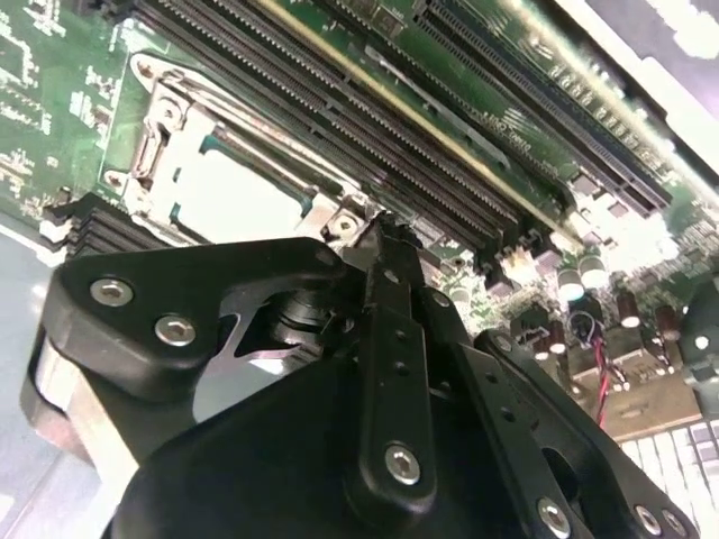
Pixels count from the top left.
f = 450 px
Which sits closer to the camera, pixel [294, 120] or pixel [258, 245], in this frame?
pixel [258, 245]
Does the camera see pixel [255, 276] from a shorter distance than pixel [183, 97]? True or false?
true
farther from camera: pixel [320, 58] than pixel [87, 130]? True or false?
false
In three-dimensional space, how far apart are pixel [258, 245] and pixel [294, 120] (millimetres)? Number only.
55
